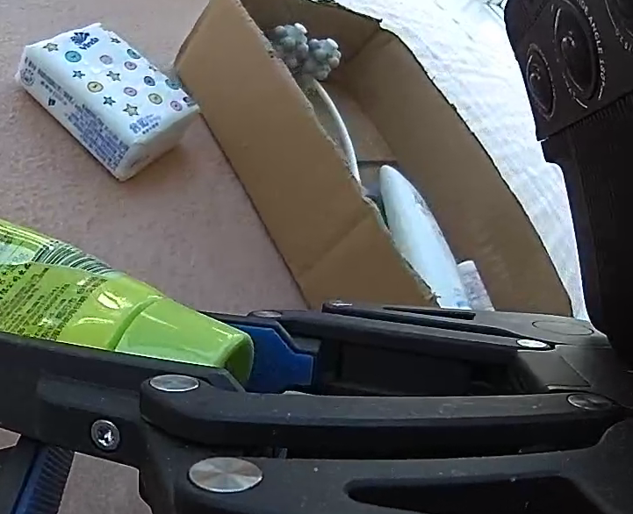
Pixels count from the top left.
how about pixel (396, 59), is it farther than 30 in from the camera Answer: No
farther from camera: pixel (201, 133) or pixel (572, 139)? Use a full sentence. Answer: Ranking pixel (201, 133) and pixel (572, 139) by depth, the farther comes out as pixel (201, 133).
What distance separates pixel (314, 258) from the camera? Use a full sentence. Answer: The camera sees pixel (314, 258) at a depth of 10.0 in.
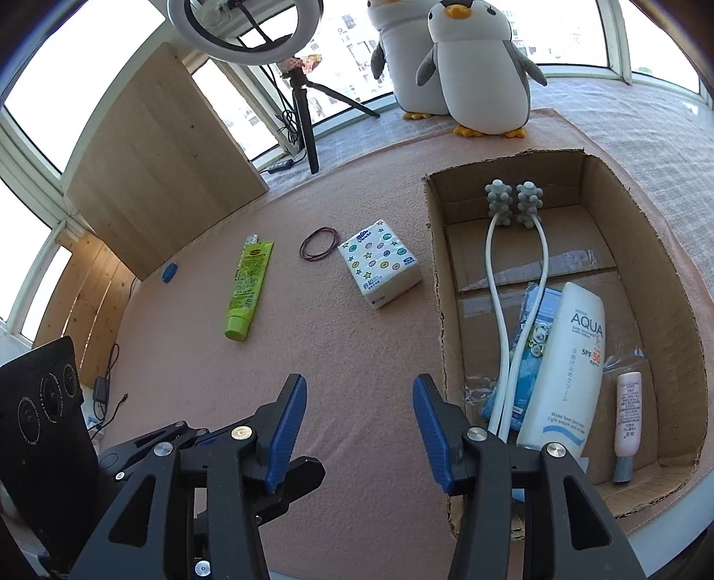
how about pixel (208, 452), is it farther than 4 in from the camera Answer: No
farther from camera: pixel (367, 379) or pixel (161, 333)? Use a full sentence. Answer: Ranking pixel (367, 379) and pixel (161, 333) by depth, the farther comes out as pixel (161, 333).
What distance separates pixel (387, 316) from the camera? Use a full sentence. Answer: The camera sees pixel (387, 316) at a depth of 9.5 in.
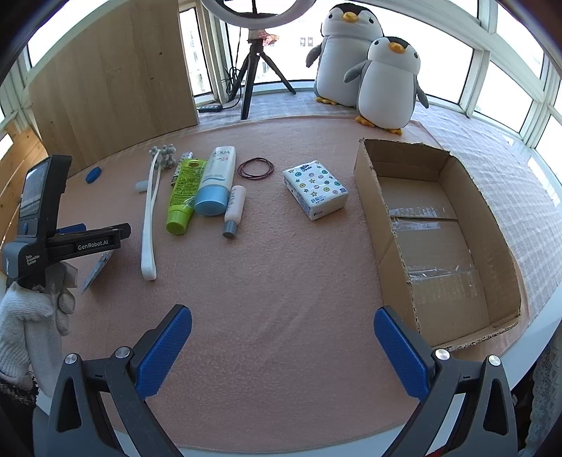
how about pixel (275, 345), is it farther than 4 in from the camera Answer: Yes
farther from camera: pixel (118, 114) or pixel (393, 334)? Use a full sentence. Answer: Ranking pixel (118, 114) and pixel (393, 334) by depth, the farther comes out as pixel (118, 114).
What distance separates pixel (320, 207) from the camera? Use a full sentence. Answer: The camera sees pixel (320, 207) at a depth of 9.7 in.
